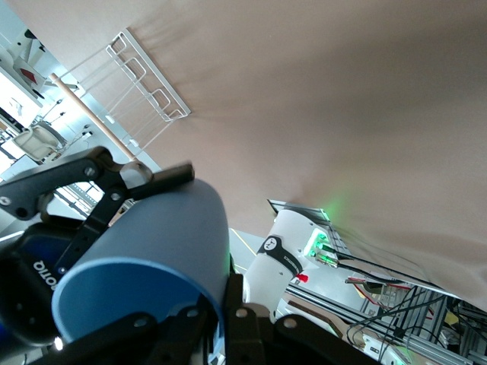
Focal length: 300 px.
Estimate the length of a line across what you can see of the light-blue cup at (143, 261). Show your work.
Actual span ≈ 6.7 cm
Edges: (82, 256), (228, 268)
Apparent span = √((228 - 82)² + (268 - 256)²) = 146 px
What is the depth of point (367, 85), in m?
0.397
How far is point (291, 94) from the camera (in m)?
0.494
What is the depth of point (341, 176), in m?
0.579
